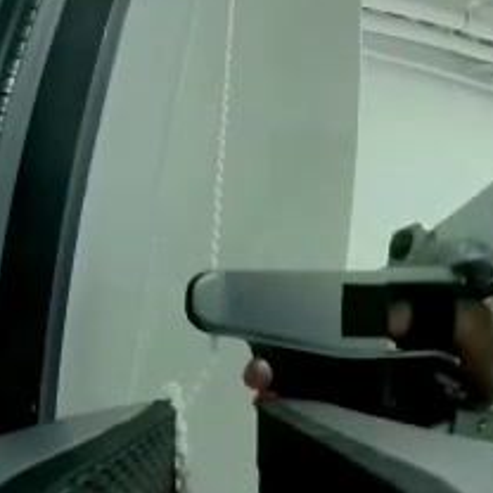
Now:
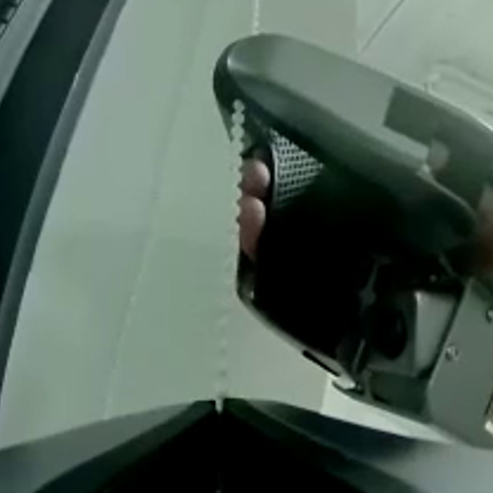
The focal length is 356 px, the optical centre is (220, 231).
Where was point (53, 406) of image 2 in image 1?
[110, 310]
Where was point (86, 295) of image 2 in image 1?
[132, 215]
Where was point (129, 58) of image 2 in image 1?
[148, 14]
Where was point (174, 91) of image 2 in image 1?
[191, 37]
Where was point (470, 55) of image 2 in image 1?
out of view
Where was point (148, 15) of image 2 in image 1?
out of view
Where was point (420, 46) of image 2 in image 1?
out of view
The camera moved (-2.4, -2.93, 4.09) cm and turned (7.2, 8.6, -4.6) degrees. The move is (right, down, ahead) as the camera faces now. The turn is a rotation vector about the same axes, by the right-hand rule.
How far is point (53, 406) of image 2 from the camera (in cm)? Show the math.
Match in image 1: (110, 310)
Lens distortion: too large to triangulate
Estimated depth: about 21.6 cm
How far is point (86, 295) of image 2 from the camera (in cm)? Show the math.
Match in image 1: (132, 215)
Lens distortion: too large to triangulate
Estimated depth: about 23.6 cm
